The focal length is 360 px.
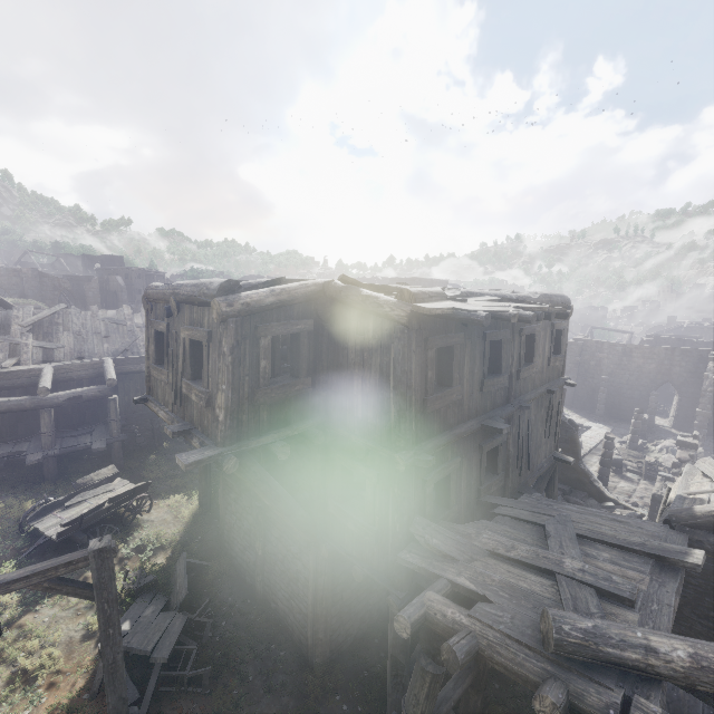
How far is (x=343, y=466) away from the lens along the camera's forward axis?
305 inches

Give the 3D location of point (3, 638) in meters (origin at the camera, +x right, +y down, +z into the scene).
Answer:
(-8.47, 6.76, 8.56)

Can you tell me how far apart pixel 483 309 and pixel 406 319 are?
1.29m

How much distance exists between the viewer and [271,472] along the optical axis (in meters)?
9.59

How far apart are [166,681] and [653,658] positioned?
9.56 metres

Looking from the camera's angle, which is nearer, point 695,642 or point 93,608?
point 695,642

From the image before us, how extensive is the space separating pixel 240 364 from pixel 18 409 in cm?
1366

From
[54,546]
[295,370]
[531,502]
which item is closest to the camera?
[295,370]

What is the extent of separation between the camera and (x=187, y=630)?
926cm

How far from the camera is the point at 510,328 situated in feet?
30.7

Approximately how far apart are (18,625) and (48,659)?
164cm

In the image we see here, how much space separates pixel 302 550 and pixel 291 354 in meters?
4.91

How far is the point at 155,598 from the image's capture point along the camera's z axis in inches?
389

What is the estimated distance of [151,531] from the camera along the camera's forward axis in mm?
12312

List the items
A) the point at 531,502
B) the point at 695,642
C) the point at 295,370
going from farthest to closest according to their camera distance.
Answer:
the point at 531,502
the point at 295,370
the point at 695,642

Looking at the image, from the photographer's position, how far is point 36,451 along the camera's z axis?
47.6 feet

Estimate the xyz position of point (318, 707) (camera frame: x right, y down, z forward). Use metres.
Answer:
(-0.84, 7.66, 7.79)

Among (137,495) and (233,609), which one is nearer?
(233,609)

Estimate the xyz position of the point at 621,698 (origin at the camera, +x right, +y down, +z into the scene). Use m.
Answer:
(2.67, 3.45, 3.60)

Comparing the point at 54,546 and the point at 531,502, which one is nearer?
the point at 531,502

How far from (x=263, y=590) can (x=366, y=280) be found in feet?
167

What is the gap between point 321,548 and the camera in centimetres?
816

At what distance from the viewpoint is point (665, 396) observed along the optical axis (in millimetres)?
37781
